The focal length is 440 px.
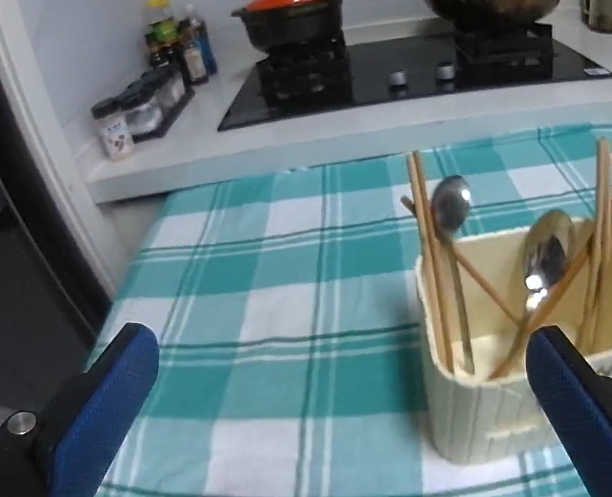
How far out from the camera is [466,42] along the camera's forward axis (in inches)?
32.31

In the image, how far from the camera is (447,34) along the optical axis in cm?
99.8

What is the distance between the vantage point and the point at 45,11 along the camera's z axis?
23.59 inches

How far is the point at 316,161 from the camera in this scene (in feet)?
2.237

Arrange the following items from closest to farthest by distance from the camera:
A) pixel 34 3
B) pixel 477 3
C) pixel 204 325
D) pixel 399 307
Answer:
pixel 399 307, pixel 204 325, pixel 34 3, pixel 477 3

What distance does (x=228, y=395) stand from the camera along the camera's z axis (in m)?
0.403

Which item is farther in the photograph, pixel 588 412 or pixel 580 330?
pixel 580 330

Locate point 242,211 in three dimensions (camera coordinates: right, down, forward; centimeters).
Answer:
(-9.3, -5.4, 64.5)

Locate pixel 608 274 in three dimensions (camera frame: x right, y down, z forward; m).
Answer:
(0.225, 0.025, 0.276)

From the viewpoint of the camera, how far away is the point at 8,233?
0.748m

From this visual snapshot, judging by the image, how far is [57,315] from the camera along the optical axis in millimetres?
887

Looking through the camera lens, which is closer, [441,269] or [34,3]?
[441,269]

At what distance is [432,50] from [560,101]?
0.383 m

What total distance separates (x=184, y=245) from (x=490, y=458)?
47.7cm

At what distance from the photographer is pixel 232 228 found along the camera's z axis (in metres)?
0.618

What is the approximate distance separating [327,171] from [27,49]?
54.1 cm

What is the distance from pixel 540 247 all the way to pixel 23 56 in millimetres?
747
